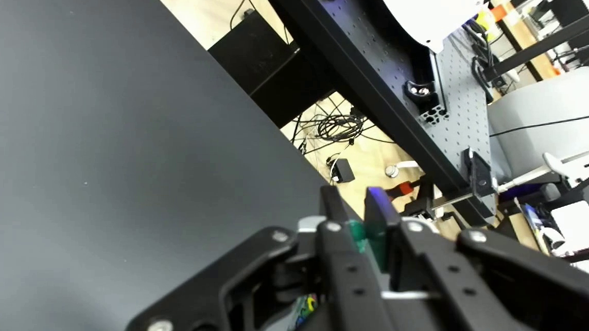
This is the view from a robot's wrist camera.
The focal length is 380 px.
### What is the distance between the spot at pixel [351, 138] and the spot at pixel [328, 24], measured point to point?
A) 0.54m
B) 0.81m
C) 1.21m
C)

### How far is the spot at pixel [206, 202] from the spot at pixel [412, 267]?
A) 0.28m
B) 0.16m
A)

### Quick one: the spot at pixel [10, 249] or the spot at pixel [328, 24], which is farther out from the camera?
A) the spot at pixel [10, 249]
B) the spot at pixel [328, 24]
B)

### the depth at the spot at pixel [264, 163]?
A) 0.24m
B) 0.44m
B)

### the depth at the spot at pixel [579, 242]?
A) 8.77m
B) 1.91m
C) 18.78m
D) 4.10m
B)

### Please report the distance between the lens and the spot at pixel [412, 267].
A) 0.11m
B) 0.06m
A)

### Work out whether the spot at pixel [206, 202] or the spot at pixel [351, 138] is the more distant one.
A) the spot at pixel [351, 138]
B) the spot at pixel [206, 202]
A)

